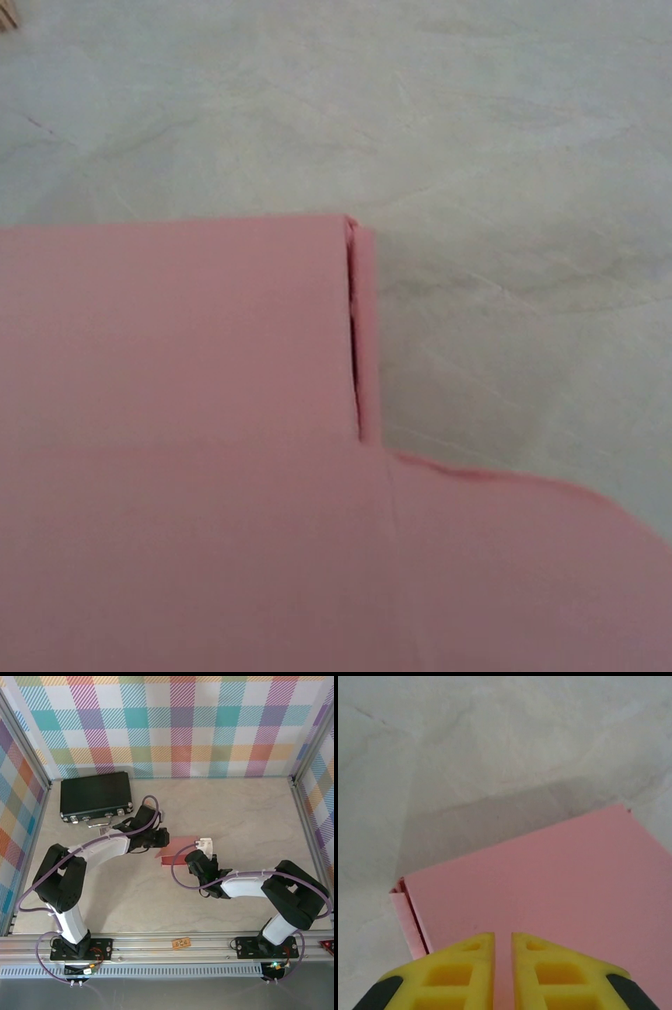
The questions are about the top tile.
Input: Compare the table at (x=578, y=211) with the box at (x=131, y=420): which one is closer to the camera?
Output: The box
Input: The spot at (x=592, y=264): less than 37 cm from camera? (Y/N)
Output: Y
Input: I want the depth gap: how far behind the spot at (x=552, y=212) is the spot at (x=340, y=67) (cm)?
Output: 4.9 cm
